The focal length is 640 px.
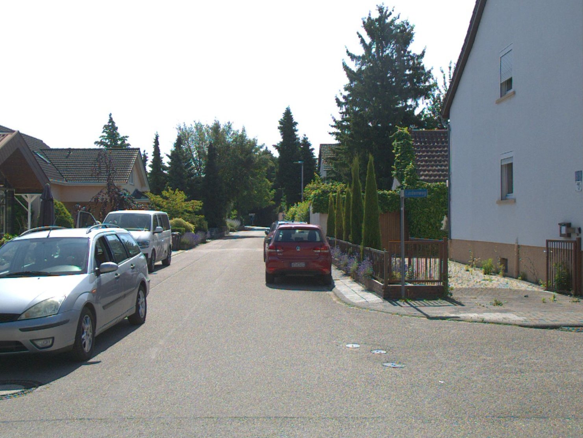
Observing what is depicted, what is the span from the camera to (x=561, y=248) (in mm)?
14179

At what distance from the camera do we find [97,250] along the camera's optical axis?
29.7 feet

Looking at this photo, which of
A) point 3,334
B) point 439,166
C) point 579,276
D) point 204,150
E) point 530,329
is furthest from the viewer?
point 204,150

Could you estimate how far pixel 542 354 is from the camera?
7730 mm

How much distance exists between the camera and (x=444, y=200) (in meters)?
27.5

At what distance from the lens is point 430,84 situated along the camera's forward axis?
175 feet

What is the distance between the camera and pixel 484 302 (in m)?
12.5

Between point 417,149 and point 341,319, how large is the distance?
2020 cm

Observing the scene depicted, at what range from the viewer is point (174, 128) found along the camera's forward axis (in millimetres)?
65967

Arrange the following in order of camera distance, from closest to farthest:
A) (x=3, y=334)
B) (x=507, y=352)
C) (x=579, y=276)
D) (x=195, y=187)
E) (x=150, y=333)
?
(x=3, y=334)
(x=507, y=352)
(x=150, y=333)
(x=579, y=276)
(x=195, y=187)

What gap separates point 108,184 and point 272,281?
28344 mm

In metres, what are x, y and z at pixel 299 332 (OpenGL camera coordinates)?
(0.12, -1.54, -9.11)

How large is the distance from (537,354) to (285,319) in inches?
159

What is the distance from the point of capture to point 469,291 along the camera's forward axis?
46.3 ft

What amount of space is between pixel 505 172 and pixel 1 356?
1441 cm

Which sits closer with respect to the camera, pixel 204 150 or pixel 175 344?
pixel 175 344

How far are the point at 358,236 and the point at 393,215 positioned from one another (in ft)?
35.9

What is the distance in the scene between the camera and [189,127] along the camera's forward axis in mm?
67843

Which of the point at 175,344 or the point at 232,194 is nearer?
the point at 175,344

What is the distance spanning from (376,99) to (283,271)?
39823mm

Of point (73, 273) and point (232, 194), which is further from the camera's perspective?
point (232, 194)

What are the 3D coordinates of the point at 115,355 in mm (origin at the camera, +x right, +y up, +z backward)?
(-2109, -1555, -7540)

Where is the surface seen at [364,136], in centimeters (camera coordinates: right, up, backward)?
(609, 656, -5330)
